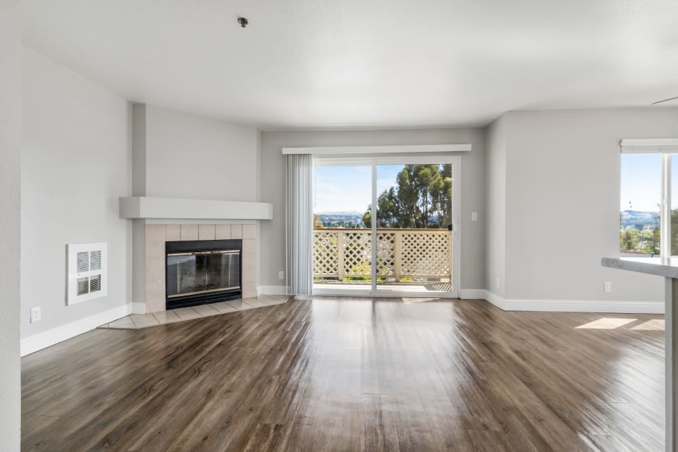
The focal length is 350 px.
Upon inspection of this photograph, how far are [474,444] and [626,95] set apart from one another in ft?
13.0

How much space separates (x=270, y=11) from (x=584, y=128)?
3.89 meters

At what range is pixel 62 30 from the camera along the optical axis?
2449 millimetres

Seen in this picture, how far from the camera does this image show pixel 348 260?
5.48m

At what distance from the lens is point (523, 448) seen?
62.3 inches

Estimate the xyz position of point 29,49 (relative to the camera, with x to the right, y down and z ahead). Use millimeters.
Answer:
(-2428, -1383, 2721)

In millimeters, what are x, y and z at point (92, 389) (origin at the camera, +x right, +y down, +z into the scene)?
(-1520, 1012, 2139)

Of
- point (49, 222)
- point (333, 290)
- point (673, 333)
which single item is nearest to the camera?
point (673, 333)

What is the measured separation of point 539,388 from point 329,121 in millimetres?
3701

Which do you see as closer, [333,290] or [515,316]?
[515,316]

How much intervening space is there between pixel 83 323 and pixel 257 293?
212 centimetres

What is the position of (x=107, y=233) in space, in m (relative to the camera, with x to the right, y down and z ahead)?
(-2.41, 0.08, 3.62)

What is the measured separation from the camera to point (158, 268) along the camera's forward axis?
4059 millimetres

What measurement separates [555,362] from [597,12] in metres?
2.41

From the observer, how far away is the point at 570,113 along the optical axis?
416 cm

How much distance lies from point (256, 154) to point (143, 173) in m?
1.51

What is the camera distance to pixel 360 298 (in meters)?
4.90

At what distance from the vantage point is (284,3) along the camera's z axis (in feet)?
6.99

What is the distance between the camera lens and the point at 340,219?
526 cm

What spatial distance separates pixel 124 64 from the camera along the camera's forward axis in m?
2.98

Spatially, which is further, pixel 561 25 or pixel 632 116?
pixel 632 116

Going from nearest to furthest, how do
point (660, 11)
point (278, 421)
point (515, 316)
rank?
1. point (278, 421)
2. point (660, 11)
3. point (515, 316)

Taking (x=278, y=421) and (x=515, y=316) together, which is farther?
(x=515, y=316)
